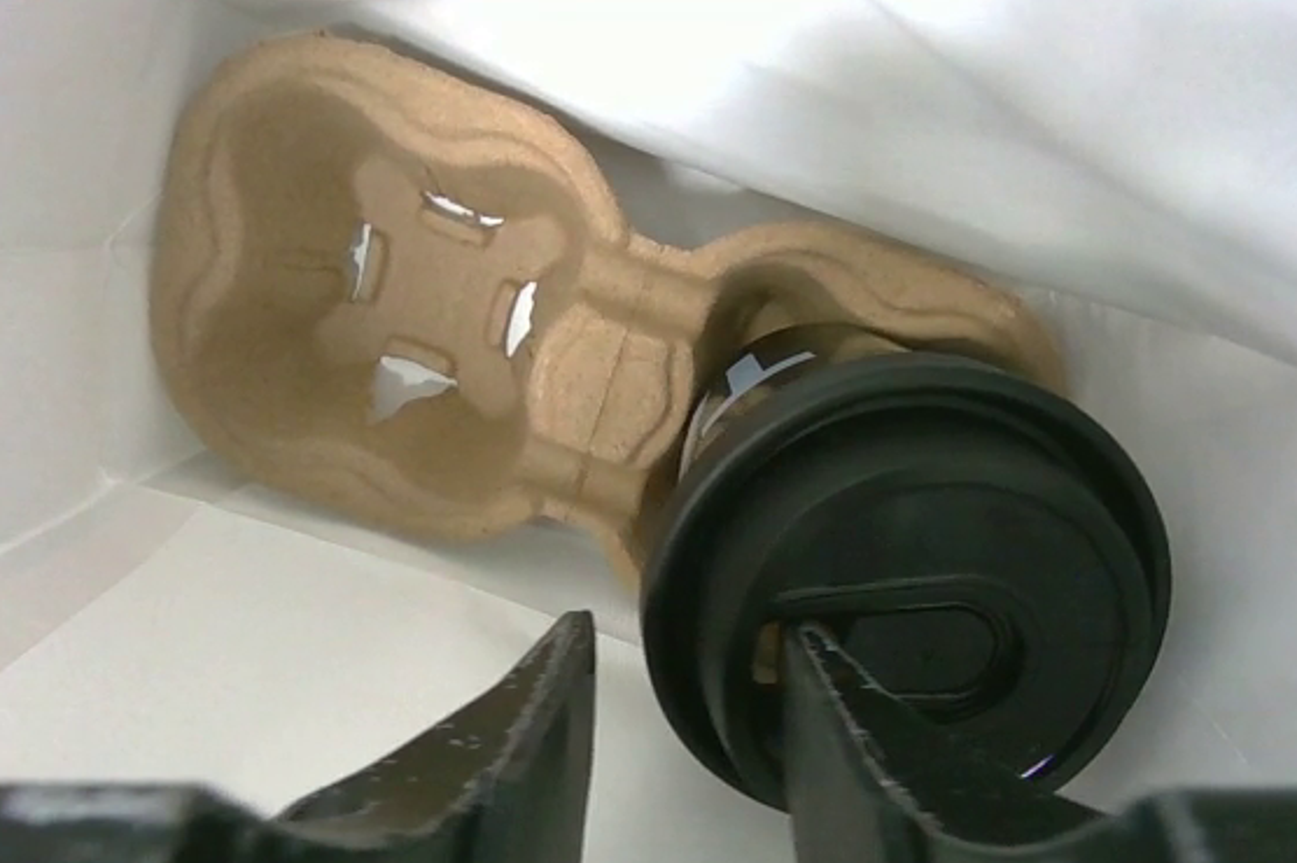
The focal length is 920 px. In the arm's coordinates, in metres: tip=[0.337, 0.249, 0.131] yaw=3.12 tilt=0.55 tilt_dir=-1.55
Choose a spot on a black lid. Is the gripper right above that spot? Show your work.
Black lid: at (924, 504)
Spot straight below the gripper: (686, 634)
Offset right in the image ≈ 0.037 m
Offset up in the image ≈ 0.023 m
Image right, in the arm's axes = (cos(yaw), sin(yaw)) = (cos(3.12), sin(3.12)) = (-1.000, 0.022)
Image up, in the arm's axes = (-sin(yaw), cos(yaw)) = (-0.022, -1.000)
Move = offset right × image right + offset up × image up = 0.037 × (-1.000, 0.022) + 0.023 × (-0.022, -1.000) = (-0.038, -0.022) m
Target = tip + move = (0.337, 0.249) + (-0.038, -0.022) = (0.299, 0.227) m
Distance to move = √((-0.038)² + (-0.022)²) = 0.044 m
Lined up (within 0.02 m)? 0.044 ≥ 0.02, so no
